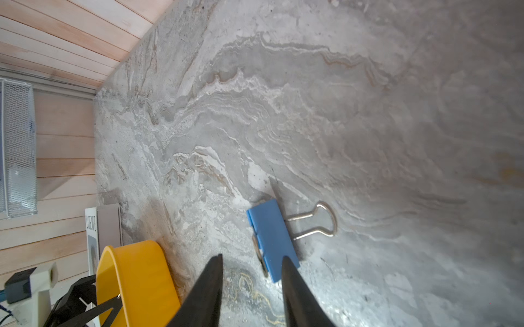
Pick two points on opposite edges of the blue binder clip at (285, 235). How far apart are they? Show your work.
Physical size ≈ 6.1 cm
Edges: (255, 248), (334, 215)
Size in pixels = √((334 - 255)² + (248 - 215)²) = 86 px
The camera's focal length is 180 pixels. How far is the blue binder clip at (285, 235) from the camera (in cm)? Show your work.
Depth = focal length × physical size / size in pixels = 180 × 6.1 / 86 = 12.8 cm
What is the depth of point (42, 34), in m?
0.378
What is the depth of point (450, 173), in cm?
8.9
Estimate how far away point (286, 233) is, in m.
0.140
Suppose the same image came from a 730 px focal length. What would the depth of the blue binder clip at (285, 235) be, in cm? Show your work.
Depth = focal length × physical size / size in pixels = 730 × 6.1 / 86 = 51.8 cm
